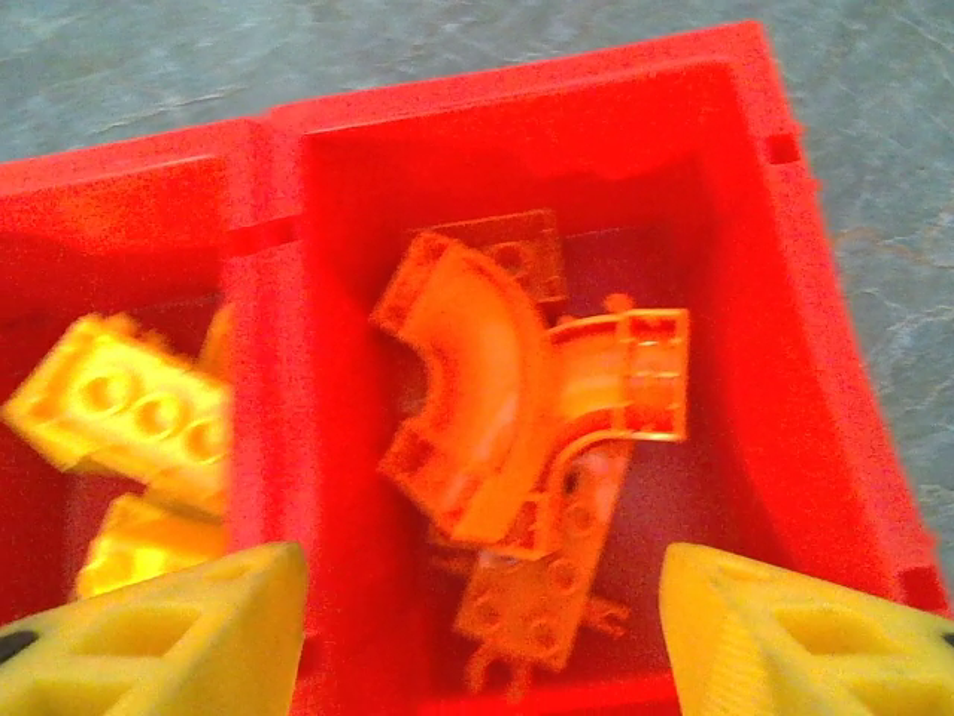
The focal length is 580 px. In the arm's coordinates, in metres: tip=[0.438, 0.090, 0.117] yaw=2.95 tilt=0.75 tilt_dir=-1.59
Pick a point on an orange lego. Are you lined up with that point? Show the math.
Orange lego: at (468, 455)
Going straight down, the gripper lands at: (520, 553)
Error right in the picture ~ -0.011 m
Error up in the picture ~ 0.024 m
Picture right, in the arm's axes = (cos(yaw), sin(yaw)) = (cos(2.95), sin(2.95)) = (-0.982, 0.190)
Picture up, in the arm's axes = (-sin(yaw), cos(yaw)) = (-0.190, -0.982)
Move = error right * picture right + error up * picture up = -0.011 * (-0.982, 0.190) + 0.024 * (-0.190, -0.982) = (0.006, -0.026) m
Goal = tip + move = (0.438, 0.090) + (0.006, -0.026) = (0.444, 0.064) m
Length of the move = sqrt(0.006**2 + (-0.026)**2) = 0.027 m
Lined up (within 0.02 m)? 0.027 >= 0.02, so no
